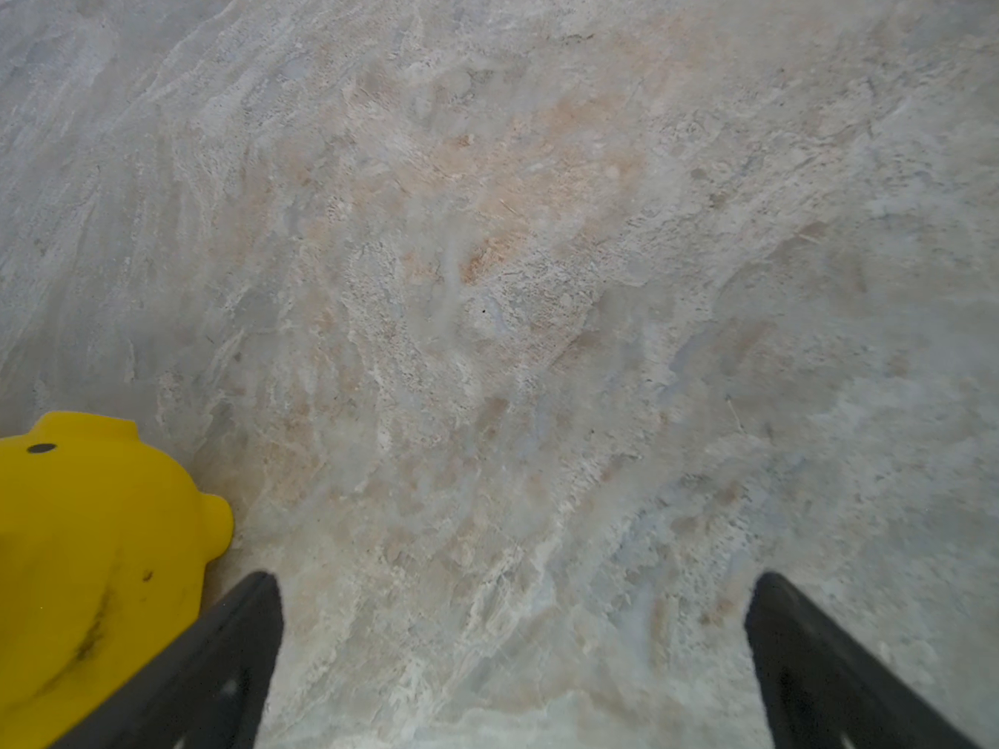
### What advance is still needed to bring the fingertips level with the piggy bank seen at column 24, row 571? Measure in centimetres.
4.3 cm

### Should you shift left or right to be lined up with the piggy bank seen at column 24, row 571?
left

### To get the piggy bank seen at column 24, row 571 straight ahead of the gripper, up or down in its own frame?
down

